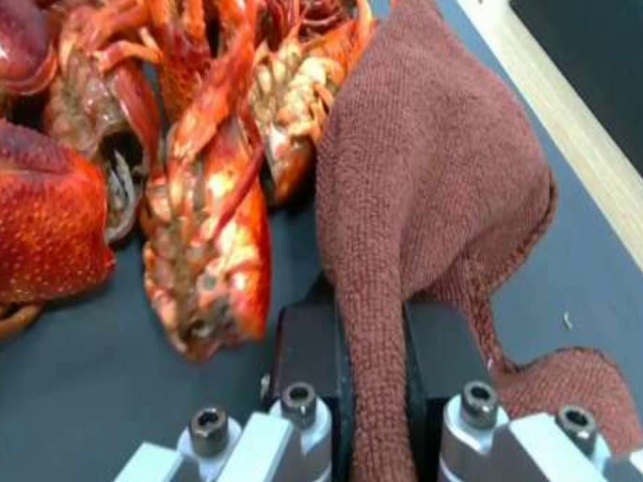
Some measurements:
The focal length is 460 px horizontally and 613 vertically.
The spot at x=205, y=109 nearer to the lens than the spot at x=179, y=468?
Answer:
No
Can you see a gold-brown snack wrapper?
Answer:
No
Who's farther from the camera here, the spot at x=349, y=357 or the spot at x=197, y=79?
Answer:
The spot at x=197, y=79
